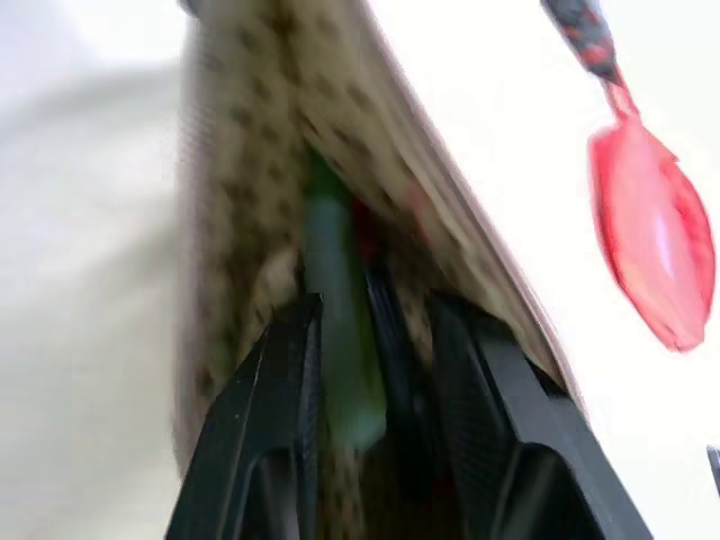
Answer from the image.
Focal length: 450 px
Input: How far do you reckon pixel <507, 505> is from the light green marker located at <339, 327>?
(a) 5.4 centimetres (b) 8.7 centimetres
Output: a
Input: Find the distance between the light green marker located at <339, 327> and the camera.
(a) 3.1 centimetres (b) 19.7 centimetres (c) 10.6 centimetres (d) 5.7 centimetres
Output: c
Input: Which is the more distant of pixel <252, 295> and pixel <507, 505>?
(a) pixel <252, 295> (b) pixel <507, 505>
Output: a
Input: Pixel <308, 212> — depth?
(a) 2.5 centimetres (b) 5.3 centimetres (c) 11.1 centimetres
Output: c
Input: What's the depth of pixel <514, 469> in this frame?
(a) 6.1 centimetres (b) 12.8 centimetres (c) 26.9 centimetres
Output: a
